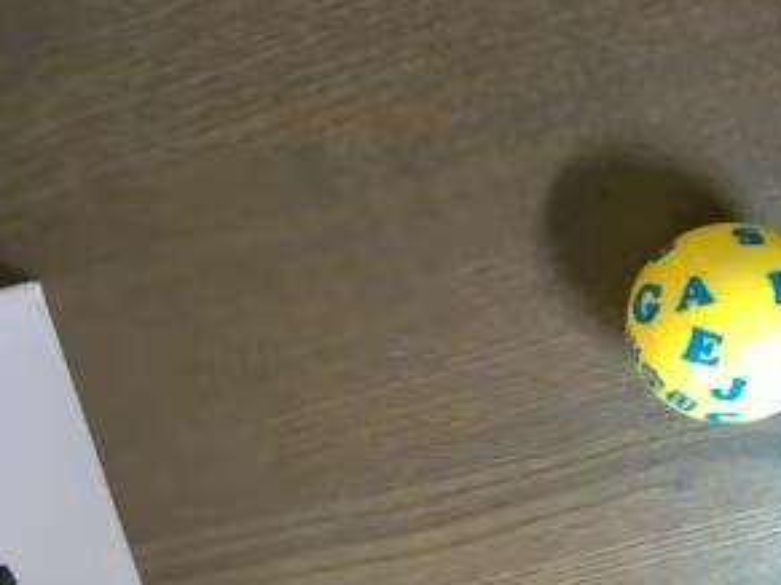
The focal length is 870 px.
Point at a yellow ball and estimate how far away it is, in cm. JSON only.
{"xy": [728, 331], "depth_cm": 26.2}
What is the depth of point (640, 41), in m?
0.311
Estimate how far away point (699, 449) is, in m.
0.333
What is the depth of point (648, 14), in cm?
31.0
